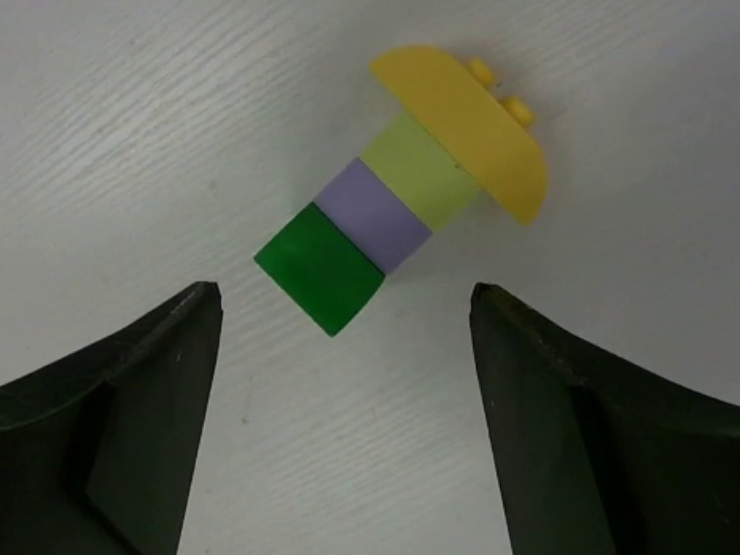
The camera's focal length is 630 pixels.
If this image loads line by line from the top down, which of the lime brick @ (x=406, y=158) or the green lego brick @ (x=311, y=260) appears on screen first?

the lime brick

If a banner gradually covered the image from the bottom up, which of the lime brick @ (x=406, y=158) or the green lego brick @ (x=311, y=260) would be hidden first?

the green lego brick

